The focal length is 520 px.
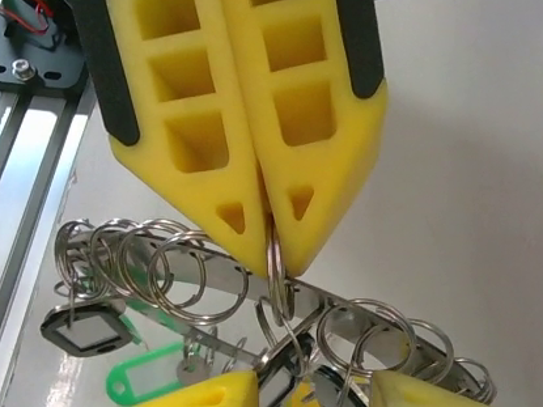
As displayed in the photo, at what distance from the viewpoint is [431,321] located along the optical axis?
11.07 inches

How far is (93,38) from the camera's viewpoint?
0.09m

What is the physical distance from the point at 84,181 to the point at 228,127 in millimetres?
245

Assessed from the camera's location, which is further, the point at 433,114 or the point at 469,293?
the point at 433,114

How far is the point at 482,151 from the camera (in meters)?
0.34

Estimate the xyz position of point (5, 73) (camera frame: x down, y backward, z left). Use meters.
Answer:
(-0.082, -0.338, 0.168)

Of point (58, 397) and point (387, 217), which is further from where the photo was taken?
point (387, 217)

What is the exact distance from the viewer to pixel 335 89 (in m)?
0.09

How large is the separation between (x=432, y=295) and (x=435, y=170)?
84mm

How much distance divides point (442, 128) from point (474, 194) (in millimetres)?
52

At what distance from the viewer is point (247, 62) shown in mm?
91

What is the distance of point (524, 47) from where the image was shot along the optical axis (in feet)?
1.25

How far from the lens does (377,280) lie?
0.956ft

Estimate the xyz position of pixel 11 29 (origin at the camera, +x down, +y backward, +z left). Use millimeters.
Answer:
(-116, -355, 173)

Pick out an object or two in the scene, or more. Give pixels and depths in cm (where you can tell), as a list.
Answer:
- yellow tag (310, 397)
- keyring (343, 309)
- black tag (81, 329)
- green tag (147, 374): 26.3 cm

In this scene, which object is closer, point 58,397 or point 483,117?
point 58,397

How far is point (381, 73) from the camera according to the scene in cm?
9.0
